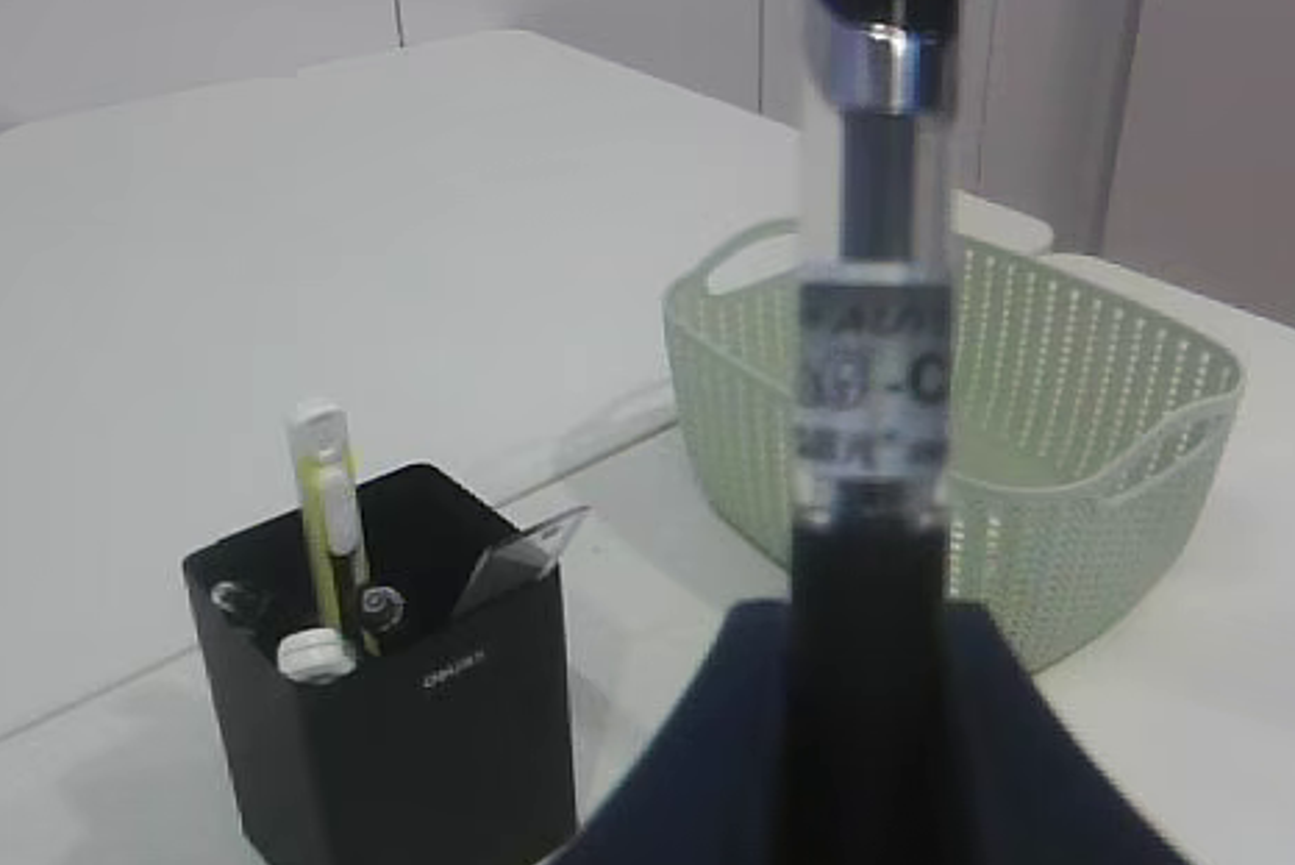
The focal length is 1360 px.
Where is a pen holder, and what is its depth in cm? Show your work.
Location: (401, 785)
Edges: (225, 755), (566, 675)
Apparent size = sqrt((566 - 225)**2 + (755 - 675)**2) = 350 px
Physical size ~ 9.8 cm
Distance = focal length * physical size / apparent size = 1360 * 9.8 / 350 = 38.1 cm
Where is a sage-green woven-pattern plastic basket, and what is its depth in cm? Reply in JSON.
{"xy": [1093, 404], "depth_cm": 56.6}
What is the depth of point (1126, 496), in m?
0.45
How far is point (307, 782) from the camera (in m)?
0.34
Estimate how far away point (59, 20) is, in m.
0.92
